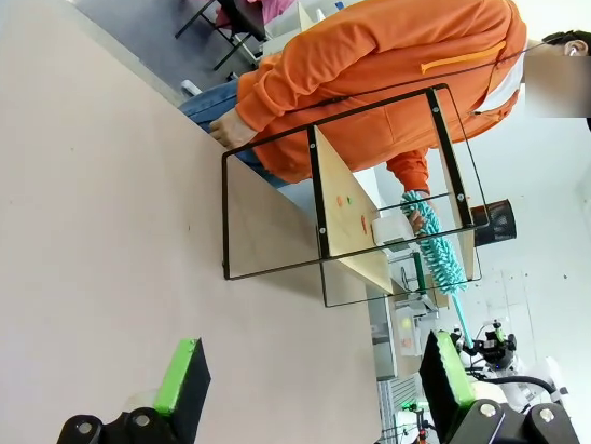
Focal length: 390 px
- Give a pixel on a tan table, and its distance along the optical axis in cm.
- (65, 242), 31 centimeters
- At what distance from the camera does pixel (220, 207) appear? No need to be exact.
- About 58 centimeters.
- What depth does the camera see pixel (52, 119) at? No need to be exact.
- About 33 centimeters.
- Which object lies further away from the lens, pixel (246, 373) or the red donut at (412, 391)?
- Red donut not visible.
